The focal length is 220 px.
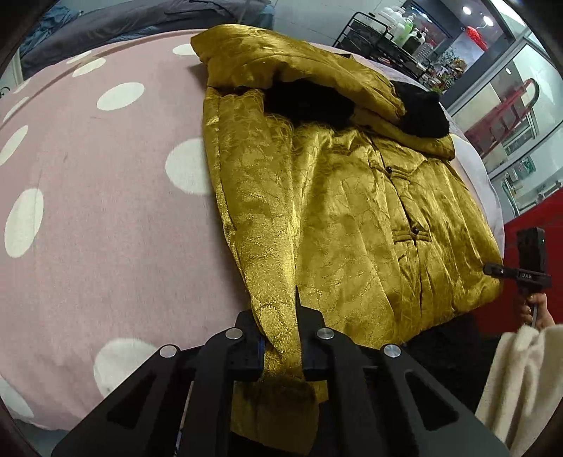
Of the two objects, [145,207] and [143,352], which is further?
[145,207]

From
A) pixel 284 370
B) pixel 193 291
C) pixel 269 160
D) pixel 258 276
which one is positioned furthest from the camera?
pixel 269 160

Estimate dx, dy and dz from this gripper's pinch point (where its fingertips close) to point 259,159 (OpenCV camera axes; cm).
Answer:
(-1.5, -9.0, 1.5)

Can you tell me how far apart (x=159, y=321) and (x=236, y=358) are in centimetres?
6.6

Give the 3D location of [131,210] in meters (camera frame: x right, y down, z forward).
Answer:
(-0.111, -0.020, 0.132)

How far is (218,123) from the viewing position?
167 mm

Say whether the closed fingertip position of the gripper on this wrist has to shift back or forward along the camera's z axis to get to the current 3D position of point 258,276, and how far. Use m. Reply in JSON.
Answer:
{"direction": "back", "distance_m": 0.031}

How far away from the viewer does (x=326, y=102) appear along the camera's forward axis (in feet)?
0.74

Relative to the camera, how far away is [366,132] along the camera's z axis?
0.26 metres

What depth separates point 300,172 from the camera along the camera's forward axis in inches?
6.87

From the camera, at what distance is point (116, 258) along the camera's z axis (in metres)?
0.11

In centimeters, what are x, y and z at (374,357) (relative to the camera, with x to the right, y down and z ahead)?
(3.6, 4.6, 6.7)

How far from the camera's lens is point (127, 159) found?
151 millimetres

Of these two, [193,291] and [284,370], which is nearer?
[284,370]

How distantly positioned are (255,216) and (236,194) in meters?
0.02

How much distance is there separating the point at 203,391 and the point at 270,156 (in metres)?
0.15

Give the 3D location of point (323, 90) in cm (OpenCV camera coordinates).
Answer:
(5.2, -17.6, 21.3)

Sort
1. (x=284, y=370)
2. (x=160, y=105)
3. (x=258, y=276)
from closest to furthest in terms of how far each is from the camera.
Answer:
(x=284, y=370) < (x=258, y=276) < (x=160, y=105)

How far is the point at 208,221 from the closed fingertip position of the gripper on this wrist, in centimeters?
7.1

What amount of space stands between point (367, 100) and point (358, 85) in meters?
0.03

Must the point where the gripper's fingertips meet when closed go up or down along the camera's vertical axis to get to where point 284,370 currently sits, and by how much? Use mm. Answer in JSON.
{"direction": "down", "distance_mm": 21}

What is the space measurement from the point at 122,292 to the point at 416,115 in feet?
1.37

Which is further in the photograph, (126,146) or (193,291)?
(126,146)

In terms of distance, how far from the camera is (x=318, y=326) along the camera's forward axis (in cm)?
8.5

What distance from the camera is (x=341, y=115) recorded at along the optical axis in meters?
0.24

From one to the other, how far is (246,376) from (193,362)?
2.0 cm

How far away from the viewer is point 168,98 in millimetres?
199
